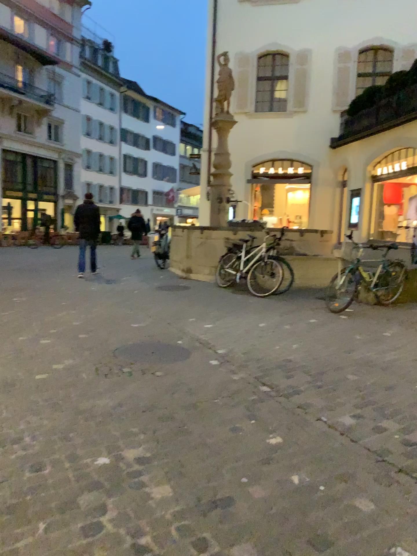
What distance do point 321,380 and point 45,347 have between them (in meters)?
2.56

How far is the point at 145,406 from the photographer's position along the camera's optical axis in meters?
3.16

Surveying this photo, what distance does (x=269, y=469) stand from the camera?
2426 mm

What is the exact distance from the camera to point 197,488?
221 cm

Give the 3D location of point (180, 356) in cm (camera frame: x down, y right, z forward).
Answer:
(80, -26, 438)

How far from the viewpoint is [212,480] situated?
2291 mm

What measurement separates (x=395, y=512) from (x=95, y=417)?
1.79 m

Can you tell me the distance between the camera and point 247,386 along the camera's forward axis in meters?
3.65

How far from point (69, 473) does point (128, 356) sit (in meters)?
2.01

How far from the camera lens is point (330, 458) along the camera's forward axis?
8.44 ft

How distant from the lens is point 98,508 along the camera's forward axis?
2029mm

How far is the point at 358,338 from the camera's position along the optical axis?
4.98 m

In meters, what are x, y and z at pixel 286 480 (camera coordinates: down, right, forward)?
(1.06, 0.40, 2.33)

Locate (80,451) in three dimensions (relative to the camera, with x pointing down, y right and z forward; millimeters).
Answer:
(978, -692, 2500)

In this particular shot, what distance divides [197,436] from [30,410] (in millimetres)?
1123

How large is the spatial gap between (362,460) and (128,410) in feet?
4.89

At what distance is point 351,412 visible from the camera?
10.5ft
